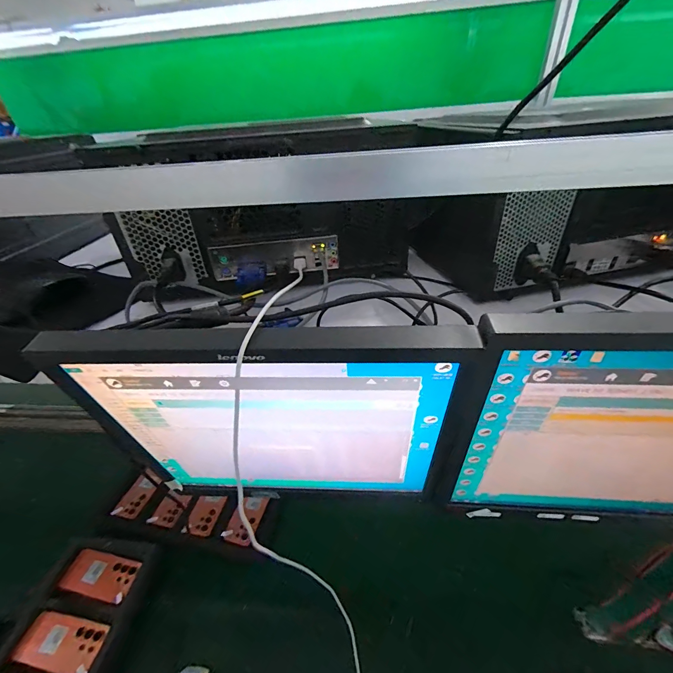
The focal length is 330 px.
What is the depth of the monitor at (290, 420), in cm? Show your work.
Opposite edges: (22, 352), (481, 352)
True span ≈ 50.0 cm
Apparent span = 481 - 22 = 459 px
Depth = focal length · true span / apparent span = 330 · 50.0 / 459 = 35.9 cm
